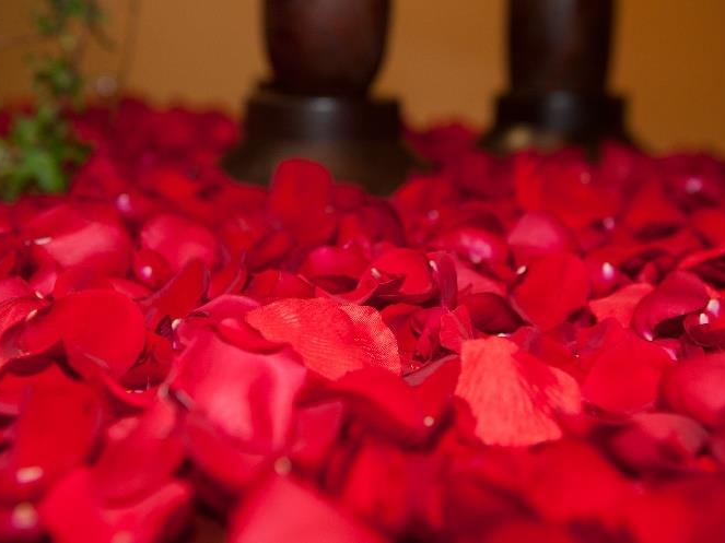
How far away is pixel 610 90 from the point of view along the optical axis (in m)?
1.10

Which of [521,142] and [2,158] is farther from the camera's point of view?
[521,142]

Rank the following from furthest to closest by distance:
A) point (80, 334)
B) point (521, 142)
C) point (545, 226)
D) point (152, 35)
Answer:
1. point (152, 35)
2. point (521, 142)
3. point (545, 226)
4. point (80, 334)

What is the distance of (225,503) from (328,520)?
57mm

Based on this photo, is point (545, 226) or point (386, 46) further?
point (386, 46)

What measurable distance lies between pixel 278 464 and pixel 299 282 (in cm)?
15

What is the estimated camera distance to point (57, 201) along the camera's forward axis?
62 cm

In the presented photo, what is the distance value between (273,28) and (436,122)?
58 centimetres

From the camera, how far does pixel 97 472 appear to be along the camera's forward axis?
0.33 metres

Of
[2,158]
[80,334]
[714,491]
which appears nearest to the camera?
[714,491]

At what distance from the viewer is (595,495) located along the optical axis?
32 cm

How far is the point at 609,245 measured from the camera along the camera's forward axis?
0.60m

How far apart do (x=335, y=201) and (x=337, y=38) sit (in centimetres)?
25

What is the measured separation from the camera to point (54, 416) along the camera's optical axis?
354 mm

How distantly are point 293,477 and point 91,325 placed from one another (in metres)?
0.14

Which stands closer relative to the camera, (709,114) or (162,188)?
(162,188)

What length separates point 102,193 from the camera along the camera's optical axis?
0.65 metres

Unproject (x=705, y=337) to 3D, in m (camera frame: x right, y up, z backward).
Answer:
(0.17, -0.03, -0.44)

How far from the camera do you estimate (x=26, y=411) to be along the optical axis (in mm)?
358

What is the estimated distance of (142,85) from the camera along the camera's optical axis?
1.64m

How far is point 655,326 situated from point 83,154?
58cm

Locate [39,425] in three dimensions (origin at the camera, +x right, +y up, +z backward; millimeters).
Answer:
(-123, -59, -349)

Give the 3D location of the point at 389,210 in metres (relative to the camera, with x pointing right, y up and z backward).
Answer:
(0.02, 0.04, -0.59)
